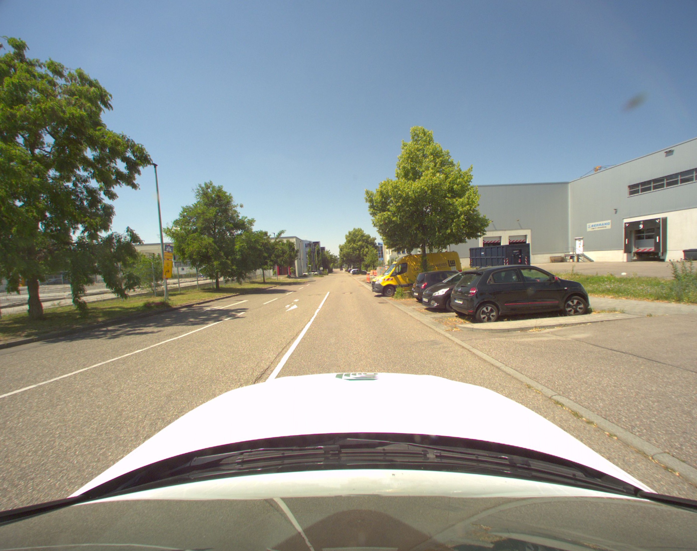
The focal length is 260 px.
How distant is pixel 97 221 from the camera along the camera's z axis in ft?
29.9

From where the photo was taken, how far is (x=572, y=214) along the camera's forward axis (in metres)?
37.0

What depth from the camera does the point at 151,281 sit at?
1659 centimetres

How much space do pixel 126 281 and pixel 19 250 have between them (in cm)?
271

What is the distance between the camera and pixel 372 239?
6418 cm

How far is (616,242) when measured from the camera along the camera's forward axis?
103 feet

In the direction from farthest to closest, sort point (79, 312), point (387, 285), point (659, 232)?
1. point (659, 232)
2. point (387, 285)
3. point (79, 312)

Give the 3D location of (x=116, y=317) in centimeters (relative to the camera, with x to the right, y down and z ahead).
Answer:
(-966, 176, 1061)

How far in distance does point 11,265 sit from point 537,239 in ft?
153

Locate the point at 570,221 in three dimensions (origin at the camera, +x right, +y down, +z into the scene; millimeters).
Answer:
(30883, -7361, 37167)

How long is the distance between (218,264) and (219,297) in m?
2.72

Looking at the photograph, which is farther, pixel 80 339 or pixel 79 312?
pixel 79 312

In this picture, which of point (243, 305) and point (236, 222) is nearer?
point (243, 305)

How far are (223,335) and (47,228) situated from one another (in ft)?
26.2

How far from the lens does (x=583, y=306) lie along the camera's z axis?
717cm

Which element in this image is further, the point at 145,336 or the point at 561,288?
the point at 145,336

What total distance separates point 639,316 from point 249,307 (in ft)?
47.6

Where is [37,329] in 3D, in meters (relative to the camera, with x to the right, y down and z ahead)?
(-10.16, 1.76, 8.38)

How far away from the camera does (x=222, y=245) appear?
820 inches

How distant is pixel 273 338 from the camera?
21.8 ft

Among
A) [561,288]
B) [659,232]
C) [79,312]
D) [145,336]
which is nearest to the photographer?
[561,288]

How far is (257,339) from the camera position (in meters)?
6.68

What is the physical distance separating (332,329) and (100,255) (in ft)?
30.8
